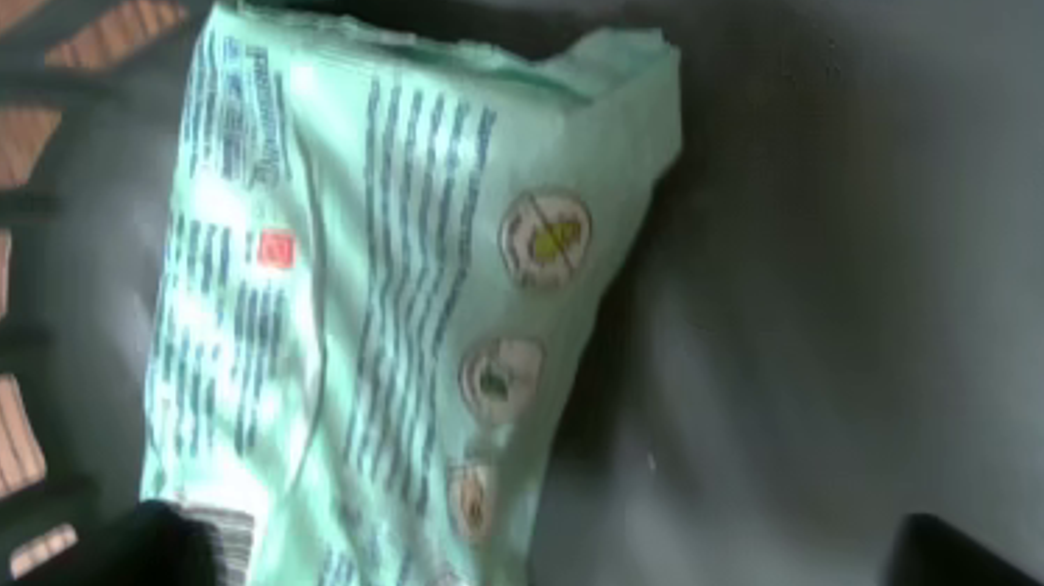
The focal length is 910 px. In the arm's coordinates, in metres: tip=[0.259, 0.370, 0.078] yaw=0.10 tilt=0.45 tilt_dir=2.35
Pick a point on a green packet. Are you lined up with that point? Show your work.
Green packet: at (408, 196)
Where the gripper would land: (630, 413)
Gap right in the image ≈ -0.024 m
Gap up in the image ≈ 0.036 m
Image right, in the arm's axes = (cos(yaw), sin(yaw)) = (cos(0.10), sin(0.10)) = (0.995, 0.100)
Image up, in the arm's axes = (-sin(yaw), cos(yaw)) = (-0.100, 0.995)
Move = gap right × image right + gap up × image up = -0.024 × (0.995, 0.100) + 0.036 × (-0.100, 0.995) = (-0.027, 0.033) m
New position = tip + move = (0.259, 0.370) + (-0.027, 0.033) = (0.232, 0.403) m
Length of the move = √((-0.027)² + 0.033²) = 0.043 m
Lined up (within 0.02 m)? 0.043 ≥ 0.02, so no
